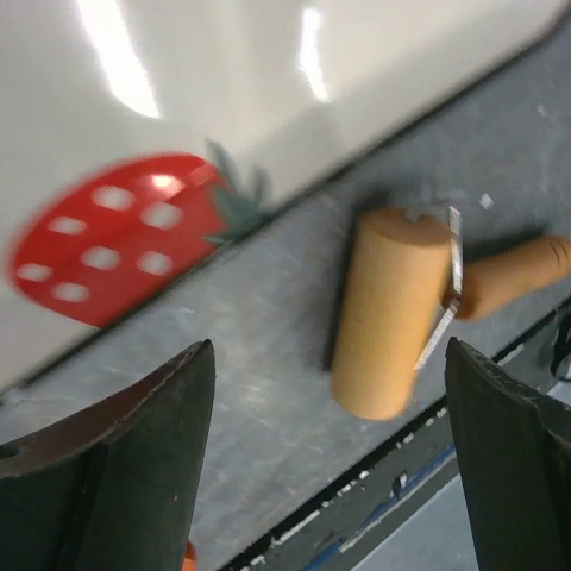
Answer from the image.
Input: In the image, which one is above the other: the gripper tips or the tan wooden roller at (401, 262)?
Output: The tan wooden roller at (401, 262).
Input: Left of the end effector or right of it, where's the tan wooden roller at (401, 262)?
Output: Right.
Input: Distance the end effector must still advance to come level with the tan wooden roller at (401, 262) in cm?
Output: Roughly 5.7 cm.
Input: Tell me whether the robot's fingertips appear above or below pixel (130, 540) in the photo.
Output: Above.
